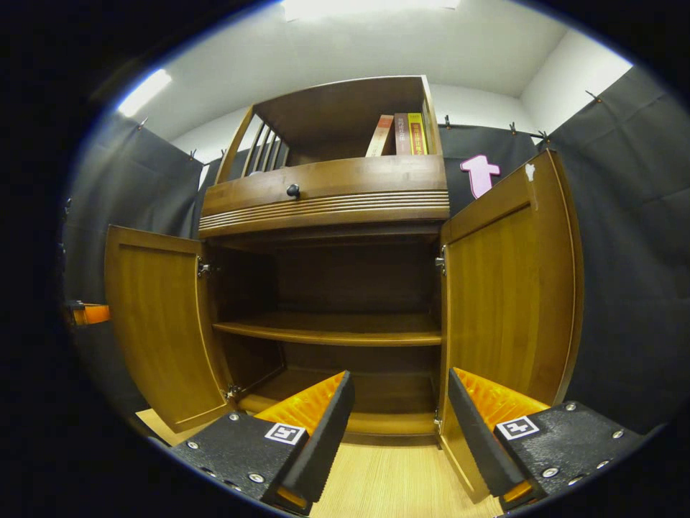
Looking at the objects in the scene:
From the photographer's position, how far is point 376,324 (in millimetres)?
548

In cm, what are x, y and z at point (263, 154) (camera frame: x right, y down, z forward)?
(-35.4, -47.5, 81.1)

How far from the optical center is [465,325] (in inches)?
11.13

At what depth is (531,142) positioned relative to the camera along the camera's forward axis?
2.646 ft

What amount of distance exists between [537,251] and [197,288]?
615 millimetres

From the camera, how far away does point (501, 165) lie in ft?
2.779

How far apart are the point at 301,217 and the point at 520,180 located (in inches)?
14.55

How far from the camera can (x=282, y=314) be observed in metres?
0.712

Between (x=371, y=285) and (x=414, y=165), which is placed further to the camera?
(x=371, y=285)

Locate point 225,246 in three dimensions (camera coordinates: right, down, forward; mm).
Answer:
(-333, -40, 574)

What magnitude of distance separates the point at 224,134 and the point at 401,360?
2.199m

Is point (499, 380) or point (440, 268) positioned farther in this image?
point (440, 268)

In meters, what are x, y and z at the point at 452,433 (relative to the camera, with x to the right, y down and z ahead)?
(0.191, 0.405, 0.298)

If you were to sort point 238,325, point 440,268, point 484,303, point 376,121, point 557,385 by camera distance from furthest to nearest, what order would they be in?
point 376,121
point 238,325
point 440,268
point 484,303
point 557,385

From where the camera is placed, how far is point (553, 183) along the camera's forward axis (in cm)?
9.5

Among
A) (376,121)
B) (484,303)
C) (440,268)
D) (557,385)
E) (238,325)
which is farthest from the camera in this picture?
(376,121)

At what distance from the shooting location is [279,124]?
2.519 feet

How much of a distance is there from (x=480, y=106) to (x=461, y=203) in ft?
5.012

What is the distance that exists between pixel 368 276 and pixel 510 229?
2.150ft

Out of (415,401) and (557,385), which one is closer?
(557,385)

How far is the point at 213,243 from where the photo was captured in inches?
20.09

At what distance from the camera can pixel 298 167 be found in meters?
0.455

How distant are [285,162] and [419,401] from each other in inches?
46.41
